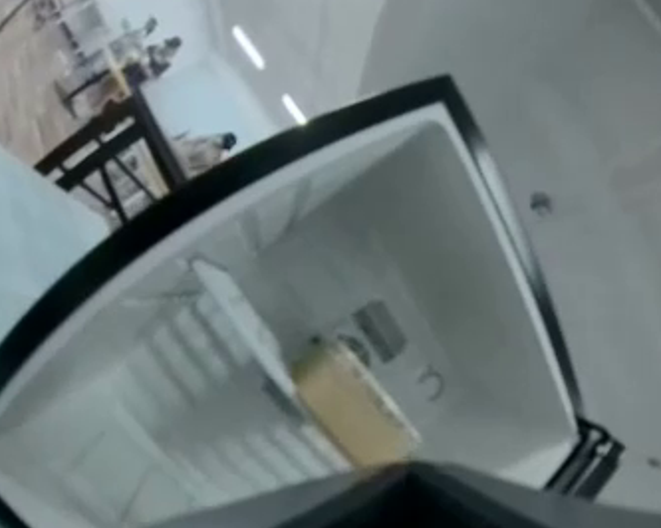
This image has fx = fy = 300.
Of the pair the point at (638, 296) and the point at (558, 384), the one farther out is the point at (638, 296).
Of the pair the point at (233, 374) and the point at (590, 177), the one farther out is the point at (590, 177).
Of the pair the point at (580, 167) and the point at (167, 149), the one farther out is the point at (580, 167).
